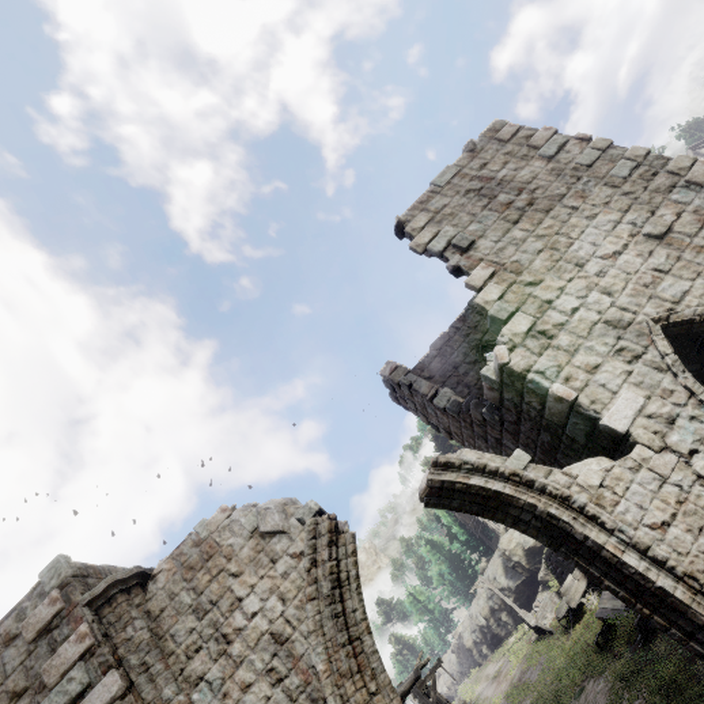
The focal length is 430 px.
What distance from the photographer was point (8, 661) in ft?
21.5

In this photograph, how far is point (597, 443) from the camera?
22.9 feet

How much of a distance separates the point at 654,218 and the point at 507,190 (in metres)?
2.91

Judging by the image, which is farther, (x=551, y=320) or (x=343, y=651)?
(x=551, y=320)

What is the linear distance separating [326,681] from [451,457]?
333cm

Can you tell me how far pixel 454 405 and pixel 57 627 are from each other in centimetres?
859

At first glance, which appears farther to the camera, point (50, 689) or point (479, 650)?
point (479, 650)

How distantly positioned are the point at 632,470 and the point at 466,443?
21.2ft

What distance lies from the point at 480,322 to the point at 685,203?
23.0 feet

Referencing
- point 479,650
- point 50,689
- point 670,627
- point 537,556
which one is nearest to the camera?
point 670,627

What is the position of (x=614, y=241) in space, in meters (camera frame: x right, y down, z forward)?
(4.94, -2.07, 8.00)

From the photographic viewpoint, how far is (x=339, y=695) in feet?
17.4

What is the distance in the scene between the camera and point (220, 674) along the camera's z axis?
5.98 m

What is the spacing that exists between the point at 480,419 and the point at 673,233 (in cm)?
513

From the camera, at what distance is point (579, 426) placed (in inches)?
269

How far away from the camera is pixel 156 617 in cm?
666

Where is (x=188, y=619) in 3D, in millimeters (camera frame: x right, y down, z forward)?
(-2439, 4008, 6518)

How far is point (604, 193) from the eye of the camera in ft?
28.6

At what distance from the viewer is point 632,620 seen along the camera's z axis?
1430 centimetres

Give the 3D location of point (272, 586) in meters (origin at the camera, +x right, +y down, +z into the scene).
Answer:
(-1.17, 3.49, 6.43)

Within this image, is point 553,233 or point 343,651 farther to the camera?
point 553,233

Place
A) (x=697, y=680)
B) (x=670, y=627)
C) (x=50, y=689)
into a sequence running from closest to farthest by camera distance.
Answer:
(x=670, y=627) → (x=50, y=689) → (x=697, y=680)

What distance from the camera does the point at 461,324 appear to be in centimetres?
1467
